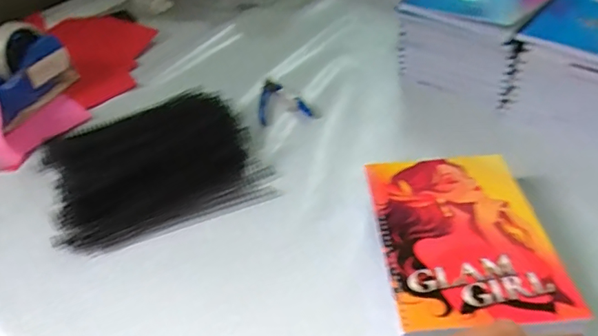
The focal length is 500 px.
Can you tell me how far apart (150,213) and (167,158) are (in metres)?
0.07

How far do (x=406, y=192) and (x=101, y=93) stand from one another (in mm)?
476

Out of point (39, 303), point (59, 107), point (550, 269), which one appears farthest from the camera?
point (59, 107)

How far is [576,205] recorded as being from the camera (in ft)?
1.75

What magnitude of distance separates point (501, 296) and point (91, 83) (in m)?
0.65

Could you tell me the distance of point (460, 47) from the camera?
2.073 ft

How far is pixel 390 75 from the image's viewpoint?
0.75 metres

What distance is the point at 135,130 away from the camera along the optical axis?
1.985 feet

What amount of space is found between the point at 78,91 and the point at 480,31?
1.896ft

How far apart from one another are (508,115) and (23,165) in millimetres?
622

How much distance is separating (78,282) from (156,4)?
606 mm

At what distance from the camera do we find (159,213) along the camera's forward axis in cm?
54.5

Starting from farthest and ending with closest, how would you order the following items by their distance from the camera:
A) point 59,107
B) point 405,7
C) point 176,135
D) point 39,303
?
point 59,107 > point 405,7 > point 176,135 > point 39,303

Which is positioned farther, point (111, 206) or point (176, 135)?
point (176, 135)

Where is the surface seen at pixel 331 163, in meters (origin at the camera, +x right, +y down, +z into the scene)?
(0.039, -0.005, 0.604)

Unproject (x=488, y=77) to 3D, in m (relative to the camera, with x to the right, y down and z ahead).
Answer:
(0.242, -0.115, 0.634)

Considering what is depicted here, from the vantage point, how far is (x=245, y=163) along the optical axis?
59.0 centimetres

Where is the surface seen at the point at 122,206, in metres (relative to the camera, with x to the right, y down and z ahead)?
(-0.191, 0.042, 0.539)

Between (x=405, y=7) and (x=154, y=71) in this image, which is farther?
(x=154, y=71)

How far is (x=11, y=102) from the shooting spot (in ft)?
2.35

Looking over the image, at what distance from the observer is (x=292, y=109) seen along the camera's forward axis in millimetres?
669

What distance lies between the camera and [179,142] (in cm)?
58.4

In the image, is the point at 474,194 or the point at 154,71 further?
the point at 154,71
